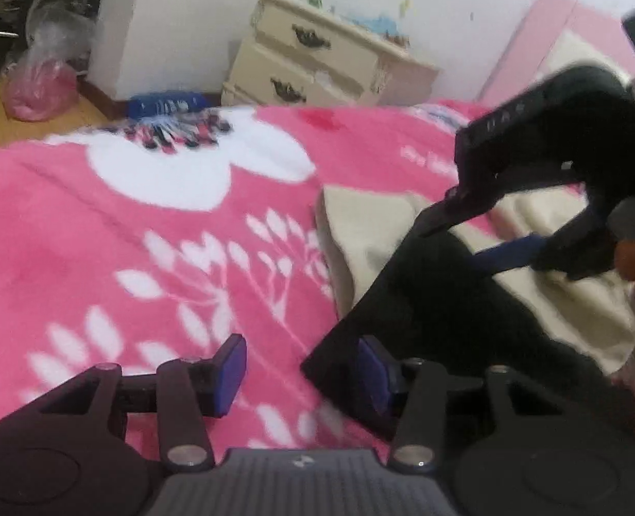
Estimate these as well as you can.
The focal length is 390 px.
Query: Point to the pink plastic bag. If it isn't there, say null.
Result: [41, 87]
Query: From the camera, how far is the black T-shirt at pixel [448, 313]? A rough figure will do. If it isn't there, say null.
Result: 0.21 m
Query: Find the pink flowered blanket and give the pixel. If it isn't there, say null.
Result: [92, 262]
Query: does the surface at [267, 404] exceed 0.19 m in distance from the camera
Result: no
